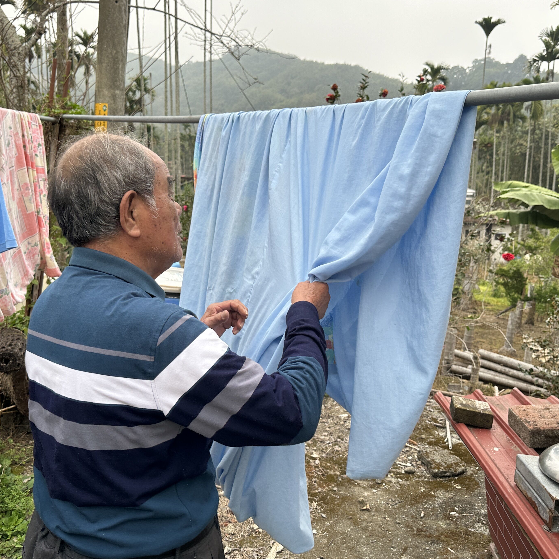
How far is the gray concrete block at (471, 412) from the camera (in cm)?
236.9
